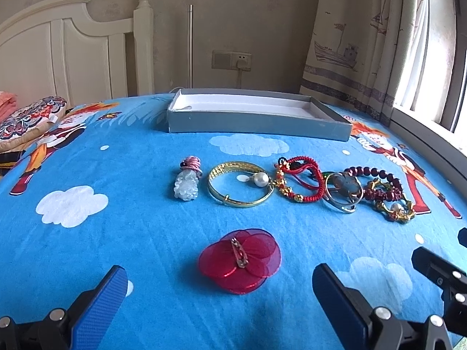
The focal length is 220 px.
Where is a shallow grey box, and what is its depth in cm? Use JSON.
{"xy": [257, 124], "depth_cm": 30.0}
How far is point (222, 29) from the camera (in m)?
0.76
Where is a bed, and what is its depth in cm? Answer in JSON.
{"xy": [148, 241], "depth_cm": 15.6}
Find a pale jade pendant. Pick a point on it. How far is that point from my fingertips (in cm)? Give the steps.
Where the fingertips would meet: at (220, 262), depth ≈ 13.1 cm
Pale jade pendant: at (185, 186), depth ≈ 19.0 cm
Ahead = object depth − fingertip depth = 19.0 − 13.1 = 5.9 cm
Right of the fingertips ≈ -2.9 cm
Down from the fingertips ≈ -5.1 cm
Straight-line distance = √(ahead² + right² + down²) = √(5.9² + (-2.9)² + (-5.1)²) = 8.3 cm
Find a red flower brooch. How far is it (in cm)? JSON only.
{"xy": [240, 260], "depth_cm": 12.2}
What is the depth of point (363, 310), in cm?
6.6
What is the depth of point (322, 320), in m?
0.11
